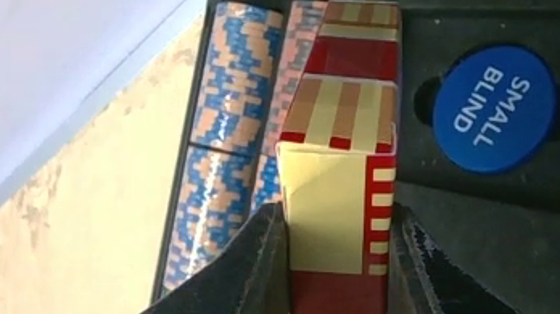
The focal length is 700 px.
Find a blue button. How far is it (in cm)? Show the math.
Position in the image: (496, 95)
Edge pixels: (448, 157), (541, 63)
Size in pixels = sqrt((541 - 448)^2 + (157 - 63)^2) = 132 px
Real size: about 4.8 cm
Depth = focal length * real size / size in pixels = 700 * 4.8 / 132 = 25.5 cm
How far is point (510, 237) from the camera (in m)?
0.234
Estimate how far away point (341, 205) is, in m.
0.126
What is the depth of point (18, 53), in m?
0.479
